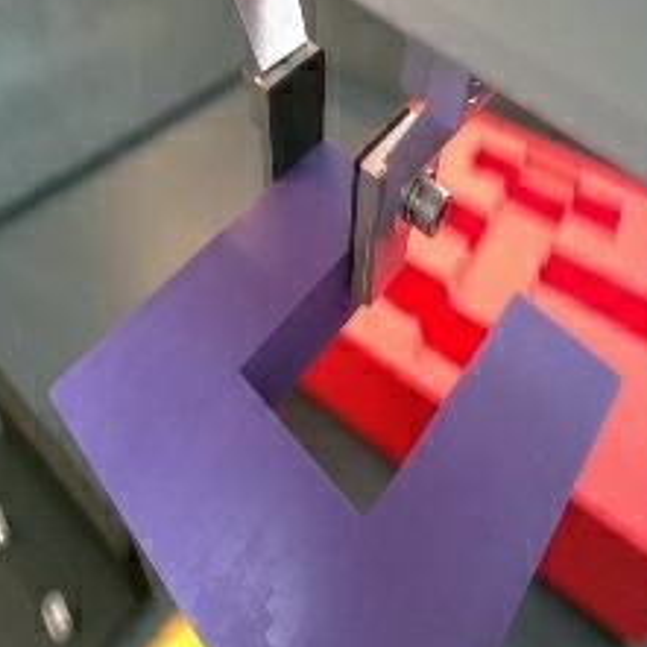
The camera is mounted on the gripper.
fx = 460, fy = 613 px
The depth of the point at 206,601 is 9.7 cm.
From where the picture was taken, the point at 487,405 is about 11.8 cm away.
The point at 329,194 and the point at 376,62 differ in depth, and the closer of them is the point at 329,194.
The depth of the point at 396,182 is 12.1 cm.
